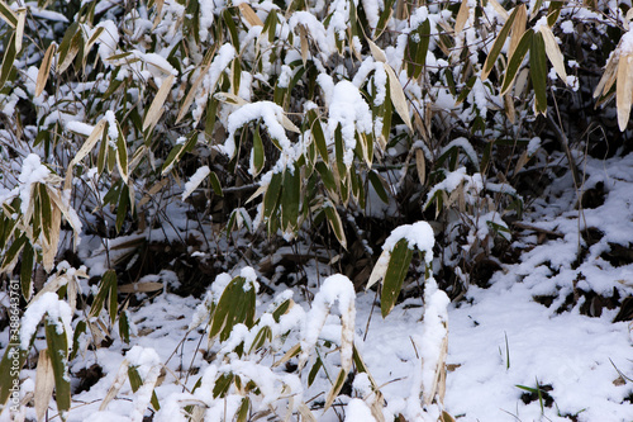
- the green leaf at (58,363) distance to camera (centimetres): 130.8
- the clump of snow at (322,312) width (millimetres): 85
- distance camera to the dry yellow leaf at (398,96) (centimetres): 147.9
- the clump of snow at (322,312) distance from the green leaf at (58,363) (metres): 0.503
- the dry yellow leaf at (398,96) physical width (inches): 1.1
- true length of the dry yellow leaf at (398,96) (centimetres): 15.4
